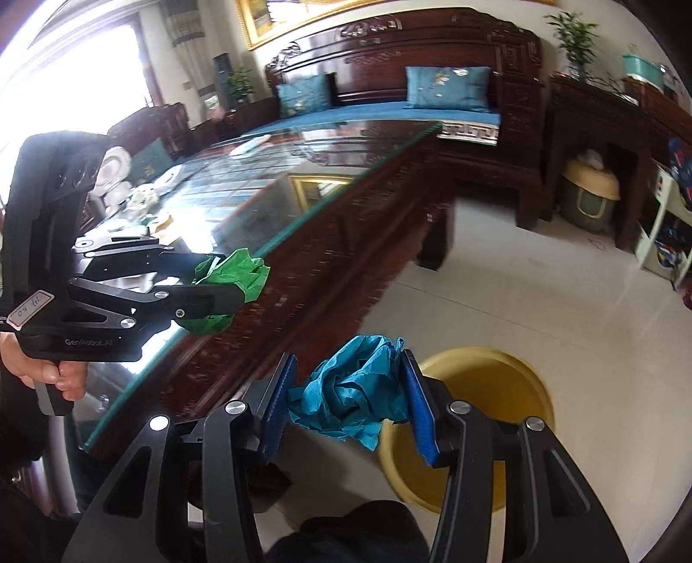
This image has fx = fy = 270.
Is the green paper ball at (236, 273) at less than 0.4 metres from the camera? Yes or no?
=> yes
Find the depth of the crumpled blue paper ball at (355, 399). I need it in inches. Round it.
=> 3
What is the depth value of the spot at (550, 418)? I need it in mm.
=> 285
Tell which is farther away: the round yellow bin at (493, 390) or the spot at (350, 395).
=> round yellow bin at (493, 390)
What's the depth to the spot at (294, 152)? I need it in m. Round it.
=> 0.57
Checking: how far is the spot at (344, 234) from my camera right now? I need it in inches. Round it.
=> 17
